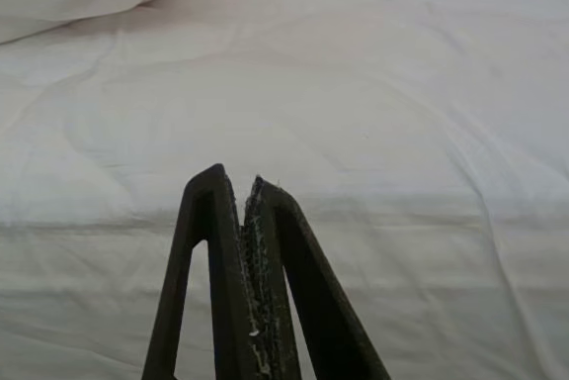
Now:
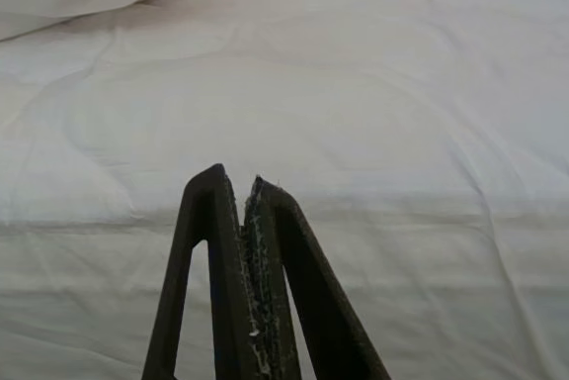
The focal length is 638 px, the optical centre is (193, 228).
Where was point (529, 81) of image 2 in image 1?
[528, 83]
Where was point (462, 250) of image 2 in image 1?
[461, 251]
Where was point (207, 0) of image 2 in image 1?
[208, 3]
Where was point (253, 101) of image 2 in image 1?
[253, 103]
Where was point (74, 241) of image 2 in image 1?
[75, 242]
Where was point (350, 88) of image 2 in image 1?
[349, 90]
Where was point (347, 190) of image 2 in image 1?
[346, 191]
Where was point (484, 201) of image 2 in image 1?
[483, 202]
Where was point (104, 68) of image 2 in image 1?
[105, 70]
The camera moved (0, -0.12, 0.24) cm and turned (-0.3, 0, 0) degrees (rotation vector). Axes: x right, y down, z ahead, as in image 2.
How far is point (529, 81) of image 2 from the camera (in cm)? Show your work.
Match in image 1: (528, 83)
Lens distortion: small
Corrected for the turn = (528, 83) rotated by (0.3, 0, 0) degrees = (528, 79)
Parallax in y = 79 - 81 = -2 px, too small to triangulate
Depth by eye ≈ 46.6 cm
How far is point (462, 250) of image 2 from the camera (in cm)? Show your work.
Match in image 1: (461, 251)
Lens distortion: small
Corrected for the turn = (461, 251) rotated by (0.3, 0, 0) degrees = (461, 248)
Parallax in y = 248 - 250 = -2 px, too small to triangulate
Depth by eye ≈ 40.0 cm
